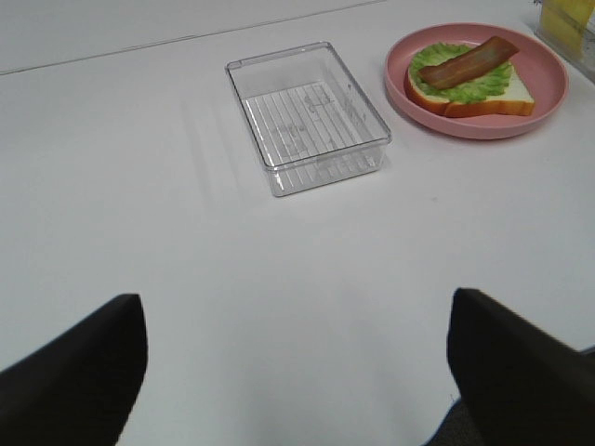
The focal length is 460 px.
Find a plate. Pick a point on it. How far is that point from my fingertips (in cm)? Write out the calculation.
Where the fingertips would meet: at (295, 323), depth ~ 12.1 cm
Plate: at (540, 69), depth ~ 56.6 cm
Ahead = object depth - fingertip depth = 56.6 - 12.1 = 44.5 cm
Right of the fingertips ~ 29.9 cm
Down from the fingertips ~ -19.5 cm
Straight-line distance = sqrt(ahead**2 + right**2 + down**2) = sqrt(44.5**2 + 29.9**2 + (-19.5)**2) = 57.0 cm
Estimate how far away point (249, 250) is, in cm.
43.2
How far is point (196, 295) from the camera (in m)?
0.402
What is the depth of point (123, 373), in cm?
10.5
